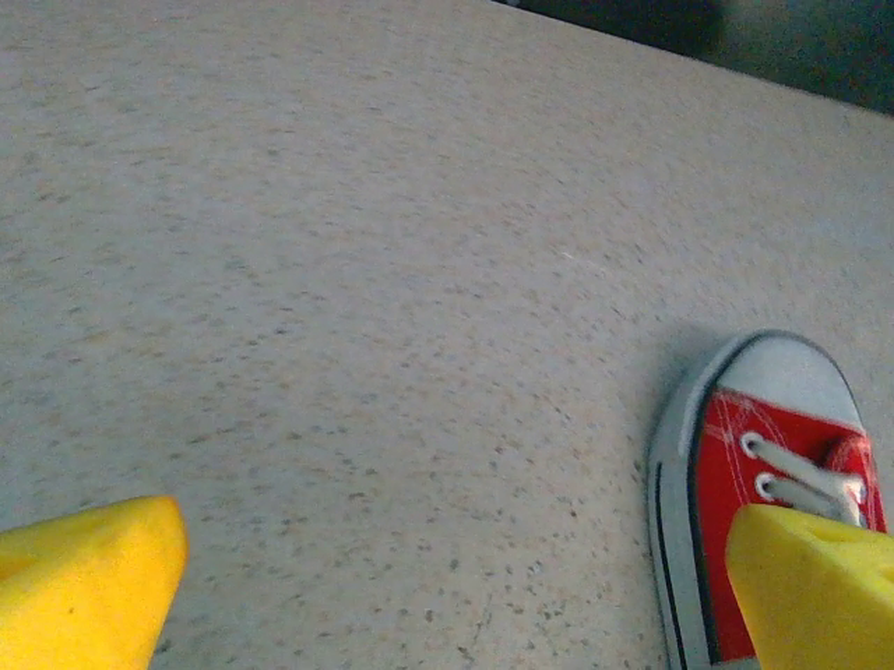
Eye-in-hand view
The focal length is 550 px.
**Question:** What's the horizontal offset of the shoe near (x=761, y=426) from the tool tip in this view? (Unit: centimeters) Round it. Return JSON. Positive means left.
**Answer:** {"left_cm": -12}

